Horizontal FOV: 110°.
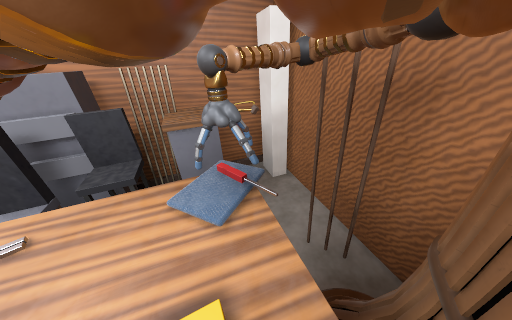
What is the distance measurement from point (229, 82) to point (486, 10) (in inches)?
83.36

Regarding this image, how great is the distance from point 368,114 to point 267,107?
0.998 m

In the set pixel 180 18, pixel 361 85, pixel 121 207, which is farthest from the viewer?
pixel 361 85

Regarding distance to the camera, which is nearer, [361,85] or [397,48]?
[397,48]

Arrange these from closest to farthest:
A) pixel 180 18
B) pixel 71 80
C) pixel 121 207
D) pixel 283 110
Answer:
pixel 180 18
pixel 121 207
pixel 71 80
pixel 283 110

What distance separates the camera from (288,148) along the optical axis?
2147 millimetres

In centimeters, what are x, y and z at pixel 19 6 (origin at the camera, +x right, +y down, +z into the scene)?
(-4.1, -2.6, 3.1)

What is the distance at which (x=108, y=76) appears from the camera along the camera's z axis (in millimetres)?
1589

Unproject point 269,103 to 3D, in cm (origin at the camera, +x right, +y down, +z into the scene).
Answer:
(13.4, -56.0, 179.4)

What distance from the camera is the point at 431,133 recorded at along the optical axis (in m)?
0.807

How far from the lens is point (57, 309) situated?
351mm

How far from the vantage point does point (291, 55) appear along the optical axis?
652 mm

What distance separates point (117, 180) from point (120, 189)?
20.24 inches

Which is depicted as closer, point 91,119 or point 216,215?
point 216,215

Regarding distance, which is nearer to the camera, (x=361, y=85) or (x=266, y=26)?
(x=361, y=85)

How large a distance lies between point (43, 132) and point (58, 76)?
0.388 metres

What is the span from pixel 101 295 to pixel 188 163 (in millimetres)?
1091

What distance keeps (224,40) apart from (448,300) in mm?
2131

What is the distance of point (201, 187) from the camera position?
2.060 ft

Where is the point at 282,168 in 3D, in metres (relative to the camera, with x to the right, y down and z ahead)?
(0.316, 0.101, 2.161)

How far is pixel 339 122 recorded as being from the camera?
1303mm

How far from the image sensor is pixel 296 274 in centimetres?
38.0

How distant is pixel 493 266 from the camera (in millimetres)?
271
